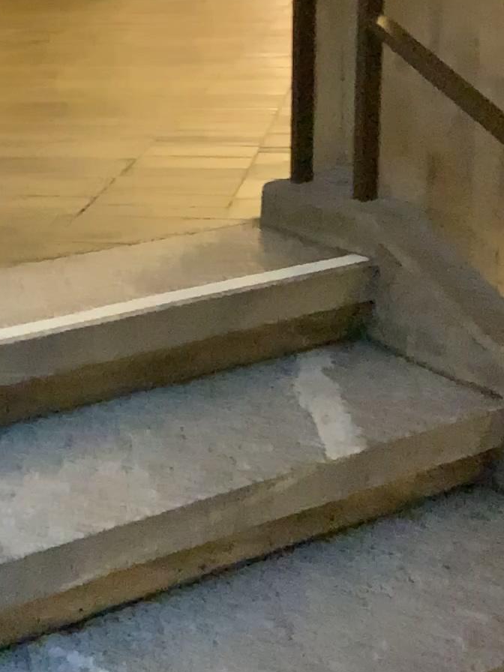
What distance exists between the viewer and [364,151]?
2233 millimetres

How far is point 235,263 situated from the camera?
2103 millimetres

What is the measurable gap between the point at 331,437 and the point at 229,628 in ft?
1.14

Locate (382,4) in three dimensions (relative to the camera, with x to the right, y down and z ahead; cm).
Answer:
(23, -59, 211)

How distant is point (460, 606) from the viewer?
166 cm

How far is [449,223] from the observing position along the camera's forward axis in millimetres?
2278

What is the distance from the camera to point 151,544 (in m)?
1.61

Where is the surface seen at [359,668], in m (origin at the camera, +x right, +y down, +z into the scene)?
(0.13, 0.41, 1.52)

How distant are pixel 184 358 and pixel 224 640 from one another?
1.76 feet

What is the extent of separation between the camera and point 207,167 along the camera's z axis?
2.82 m

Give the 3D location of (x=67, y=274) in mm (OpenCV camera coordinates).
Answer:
(-318, -105, 2044)

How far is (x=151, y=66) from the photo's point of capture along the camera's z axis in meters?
4.37

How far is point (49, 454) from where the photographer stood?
5.67 feet

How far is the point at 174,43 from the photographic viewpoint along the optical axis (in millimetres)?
4875
